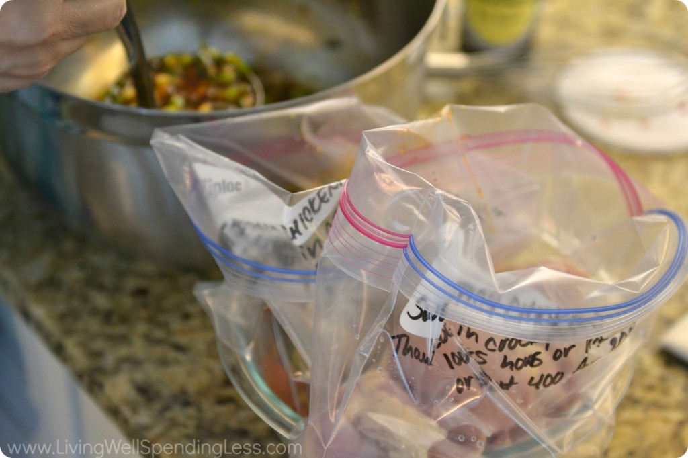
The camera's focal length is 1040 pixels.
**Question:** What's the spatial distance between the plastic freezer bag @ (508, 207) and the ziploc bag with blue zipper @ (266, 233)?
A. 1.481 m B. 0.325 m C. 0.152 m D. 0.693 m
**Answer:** C.

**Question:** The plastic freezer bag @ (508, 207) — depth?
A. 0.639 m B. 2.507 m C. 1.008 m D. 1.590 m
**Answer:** A.

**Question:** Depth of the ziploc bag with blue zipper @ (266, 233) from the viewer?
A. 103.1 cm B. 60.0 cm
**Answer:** B.

